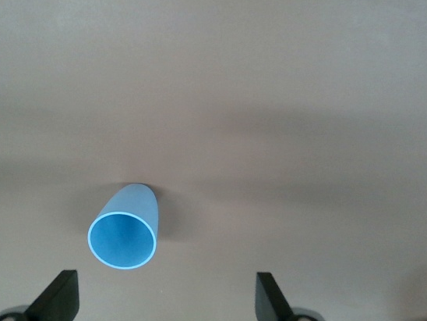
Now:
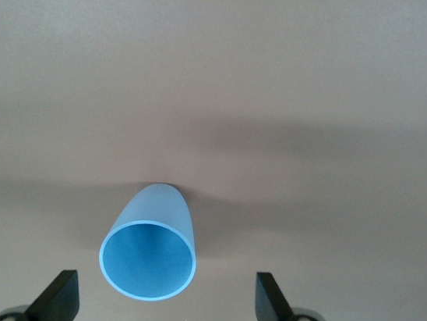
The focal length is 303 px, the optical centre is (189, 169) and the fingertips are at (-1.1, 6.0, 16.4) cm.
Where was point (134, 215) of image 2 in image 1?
[116, 207]
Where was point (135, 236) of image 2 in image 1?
[117, 223]
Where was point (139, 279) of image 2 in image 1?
[119, 253]
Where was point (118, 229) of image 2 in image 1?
[103, 216]
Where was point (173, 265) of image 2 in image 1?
[143, 244]
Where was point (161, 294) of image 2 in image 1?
[134, 264]
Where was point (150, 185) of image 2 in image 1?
[129, 185]
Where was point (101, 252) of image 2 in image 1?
[89, 233]
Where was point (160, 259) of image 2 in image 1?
[134, 240]
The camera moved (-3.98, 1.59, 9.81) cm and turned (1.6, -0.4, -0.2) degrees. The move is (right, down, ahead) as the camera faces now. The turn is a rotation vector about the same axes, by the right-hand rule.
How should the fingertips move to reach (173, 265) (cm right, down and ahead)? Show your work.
Match in image 1: (143, 244)
Lens distortion: small
Corrected for the turn = (143, 244) rotated by (-1.6, 0.4, 0.2) degrees = (145, 253)
Disparity in x = 145 - 173 = -28 px
Pixels from centre = 145 - 189 = -44 px
Depth = (focal length * move right - pixels from centre * move ahead) / disparity = (303 * (-3.98) - (-44) * 9.81) / (-28) = (-1205.94 - (-431.64)) / (-28) = -774.3 / (-28) = 27.7 cm
Right of the camera = (x - centre x) * depth / focal length = (173 - 189) * 27.7 / 303 = -1.5 cm
Down from the camera = (y - centre y) * depth / focal length = (265 - 169) * 27.7 / 303 = 8.8 cm
From the fingertips = (right, down, depth) - fingertips = (-1.5, 8.8, 27.7) - (-1.1, 6.0, 16.4) = (-0.4, 2.8, 11.3) cm
Between the fingers? no
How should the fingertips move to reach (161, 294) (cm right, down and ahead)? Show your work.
Match in image 1: (134, 264)
Lens distortion: small
Corrected for the turn = (134, 264) rotated by (-1.6, 0.4, 0.2) degrees = (135, 273)
Disparity in x = 135 - 161 = -26 px
Pixels from centre = 135 - 189 = -54 px
Depth = (focal length * move right - pixels from centre * move ahead) / disparity = (303 * (-3.98) - (-54) * 9.81) / (-26) = (-1205.94 - (-529.74)) / (-26) = -676.2 / (-26) = 26.0 cm
Right of the camera = (x - centre x) * depth / focal length = (161 - 189) * 26.0 / 303 = -2.4 cm
Down from the camera = (y - centre y) * depth / focal length = (294 - 169) * 26.0 / 303 = 10.7 cm
From the fingertips = (right, down, depth) - fingertips = (-2.4, 10.7, 26.0) - (-1.1, 6.0, 16.4) = (-1.3, 4.7, 9.6) cm
Between the fingers? no
